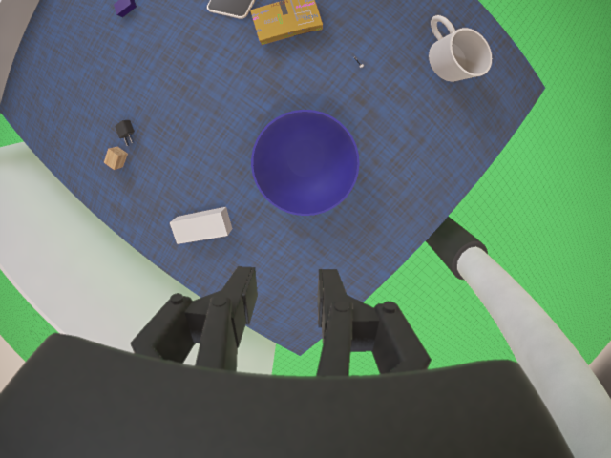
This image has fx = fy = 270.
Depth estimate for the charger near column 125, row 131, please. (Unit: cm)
38.4
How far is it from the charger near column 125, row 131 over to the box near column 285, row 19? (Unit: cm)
32.8
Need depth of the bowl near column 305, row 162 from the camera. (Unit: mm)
429
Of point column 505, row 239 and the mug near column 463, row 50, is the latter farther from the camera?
no
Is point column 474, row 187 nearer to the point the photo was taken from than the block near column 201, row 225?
no
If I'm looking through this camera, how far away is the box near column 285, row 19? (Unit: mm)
323
